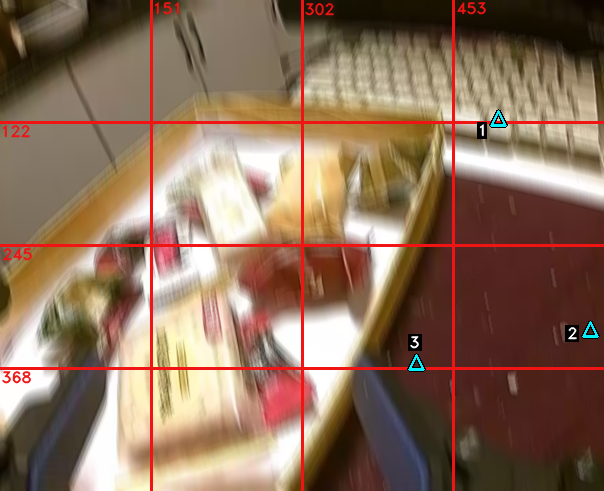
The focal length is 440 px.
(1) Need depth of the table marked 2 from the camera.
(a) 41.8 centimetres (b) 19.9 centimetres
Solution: b
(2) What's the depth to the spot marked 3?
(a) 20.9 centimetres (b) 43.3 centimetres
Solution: a
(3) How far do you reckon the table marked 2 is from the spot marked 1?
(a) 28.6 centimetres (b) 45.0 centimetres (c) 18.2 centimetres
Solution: c
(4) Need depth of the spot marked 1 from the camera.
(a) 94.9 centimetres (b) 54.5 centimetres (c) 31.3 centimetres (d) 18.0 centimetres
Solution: c
